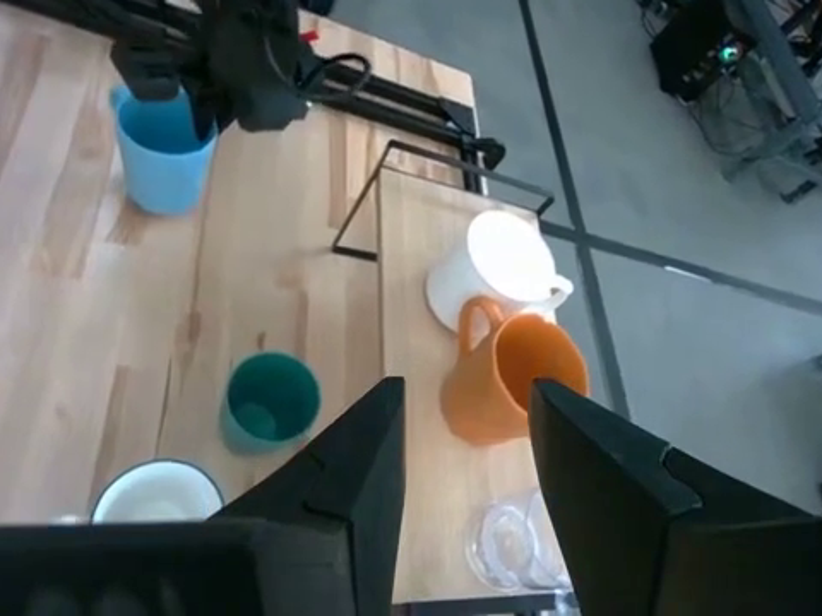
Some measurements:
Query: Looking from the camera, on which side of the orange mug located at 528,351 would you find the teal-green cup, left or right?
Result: left
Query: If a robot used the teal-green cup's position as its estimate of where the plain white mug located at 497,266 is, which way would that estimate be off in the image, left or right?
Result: left
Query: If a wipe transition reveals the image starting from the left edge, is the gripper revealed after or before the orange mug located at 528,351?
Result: before
